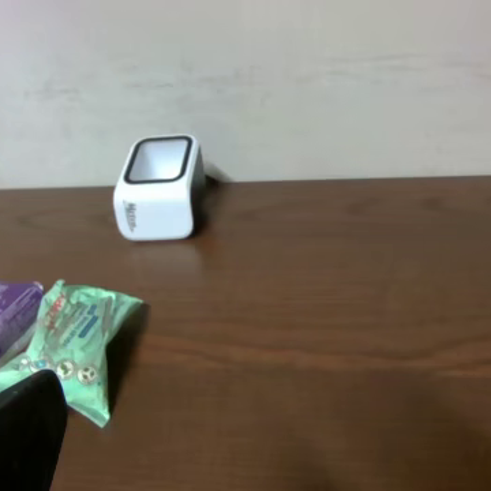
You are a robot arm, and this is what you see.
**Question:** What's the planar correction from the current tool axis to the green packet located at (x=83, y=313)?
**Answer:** Move 6.0 in left and 4.7 in down.

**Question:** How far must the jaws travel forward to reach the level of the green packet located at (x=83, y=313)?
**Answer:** Approx. 8.5 in.

